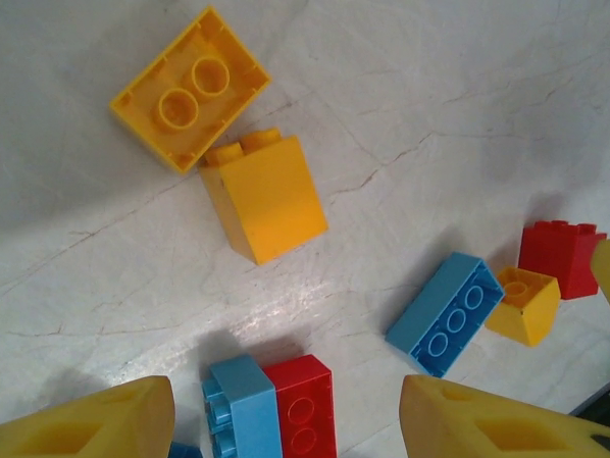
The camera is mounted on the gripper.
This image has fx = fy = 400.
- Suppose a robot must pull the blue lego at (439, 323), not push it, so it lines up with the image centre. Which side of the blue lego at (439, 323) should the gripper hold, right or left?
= left
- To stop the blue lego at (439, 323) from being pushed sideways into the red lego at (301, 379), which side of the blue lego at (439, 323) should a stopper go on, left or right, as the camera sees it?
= left
